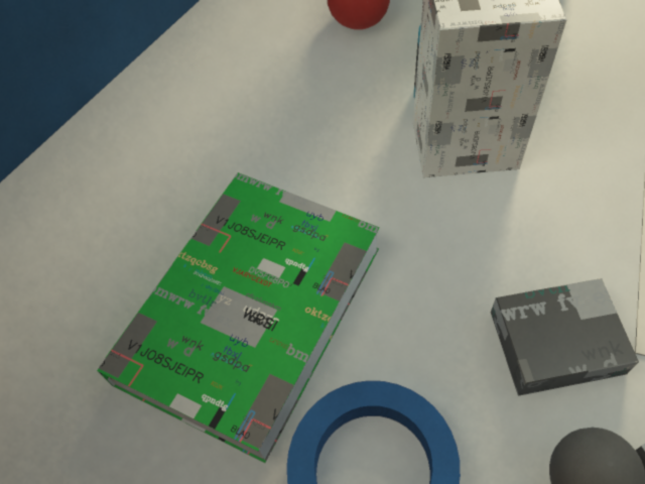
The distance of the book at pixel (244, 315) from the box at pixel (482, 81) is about 241 mm.
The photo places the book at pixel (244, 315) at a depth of 465 mm.
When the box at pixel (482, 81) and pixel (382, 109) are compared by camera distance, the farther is pixel (382, 109).
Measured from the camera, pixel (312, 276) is 478 mm away.
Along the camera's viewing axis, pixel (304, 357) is 445 mm out.
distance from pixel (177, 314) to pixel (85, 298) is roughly 96 mm
